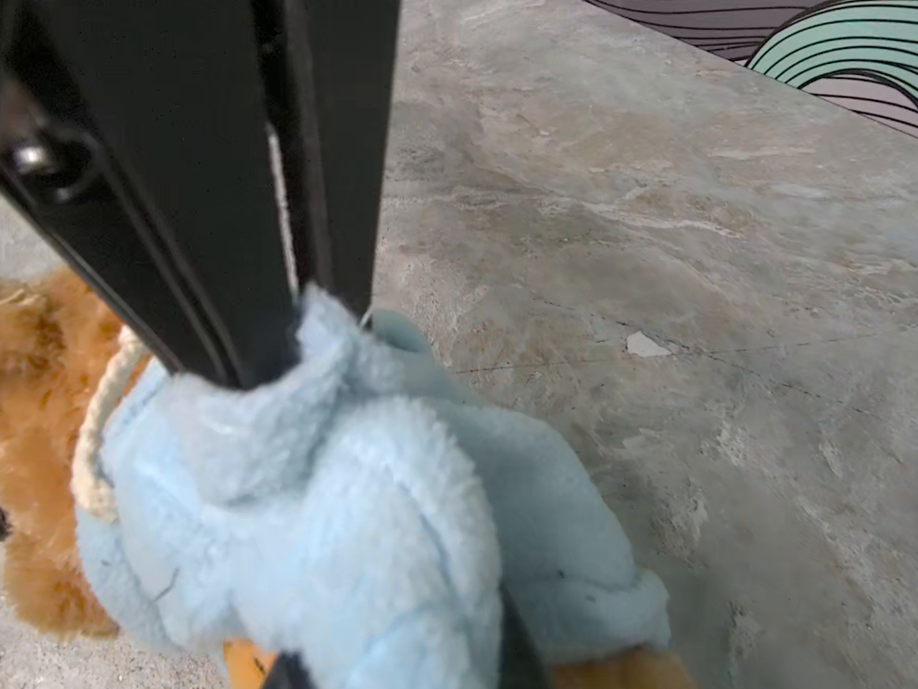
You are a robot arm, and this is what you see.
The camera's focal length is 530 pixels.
Operator: alignment move for the pale blue fleece hoodie at (319,501) (centimeters)? Reply in plain English.
Robot: Slide 1.0 cm left and 3.3 cm up.
